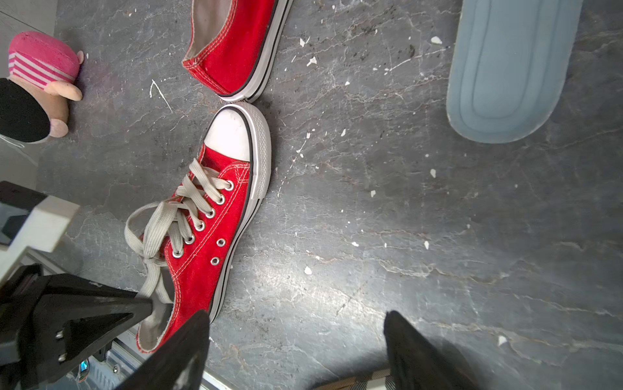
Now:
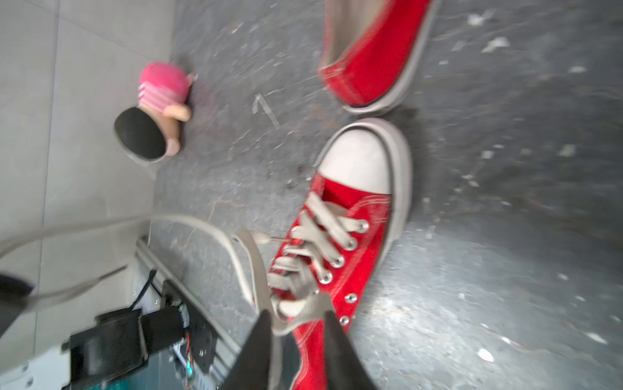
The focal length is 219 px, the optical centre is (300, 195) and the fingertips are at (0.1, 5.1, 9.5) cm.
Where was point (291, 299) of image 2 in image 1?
[169, 243]
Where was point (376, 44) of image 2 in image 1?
[226, 47]
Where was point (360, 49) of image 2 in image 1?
[212, 48]
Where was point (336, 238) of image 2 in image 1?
[209, 194]
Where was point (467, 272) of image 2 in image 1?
[298, 217]
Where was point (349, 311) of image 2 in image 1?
[220, 254]
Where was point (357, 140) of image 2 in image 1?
[228, 117]
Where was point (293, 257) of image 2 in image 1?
[174, 210]
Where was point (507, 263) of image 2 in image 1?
[318, 206]
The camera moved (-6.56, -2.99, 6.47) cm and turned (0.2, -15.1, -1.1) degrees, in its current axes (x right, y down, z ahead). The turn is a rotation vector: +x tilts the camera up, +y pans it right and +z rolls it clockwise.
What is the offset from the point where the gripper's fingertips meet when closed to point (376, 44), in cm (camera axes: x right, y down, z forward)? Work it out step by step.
Same point in image 1: (226, 47)
Lens distortion: small
With the camera's turn undone = (226, 47) rotated by (-0.2, 15.1, 1.1) degrees = (289, 55)
Parallax in x = 289 - 376 = -87 px
Pixels from centre = 289 - 300 = -11 px
Depth = (focal length * move right - pixels from centre * move ahead) / parallax = (219 * (-6.56) - (-11) * 6.47) / (-87) = (-1436.64 - (-71.17)) / (-87) = -1365.47 / (-87) = 15.7 cm
Right of the camera ≈ 5.5 cm
Down from the camera ≈ -10.1 cm
Offset = (right, down, depth) - fingertips = (5.5, -10.1, 15.7) - (0.1, 5.1, 9.5) = (5.4, -15.2, 6.2) cm
Is that point where the fingertips would close? no
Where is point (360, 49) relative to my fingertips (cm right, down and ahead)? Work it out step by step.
Same point in image 1: (212, 48)
Lens distortion: small
With the camera's turn undone = (212, 48) rotated by (-0.2, 15.1, 1.1) degrees = (277, 57)
Parallax in x = 277 - 360 = -83 px
Pixels from centre = 277 - 300 = -23 px
Depth = (focal length * move right - pixels from centre * move ahead) / parallax = (219 * (-6.56) - (-23) * 6.47) / (-83) = (-1436.64 - (-148.81)) / (-83) = -1287.83 / (-83) = 15.5 cm
Right of the camera ≈ 4.3 cm
Down from the camera ≈ -9.6 cm
Offset = (right, down, depth) - fingertips = (4.3, -9.6, 15.5) - (0.1, 5.1, 9.5) = (4.2, -14.7, 6.0) cm
Is that point where the fingertips would close? no
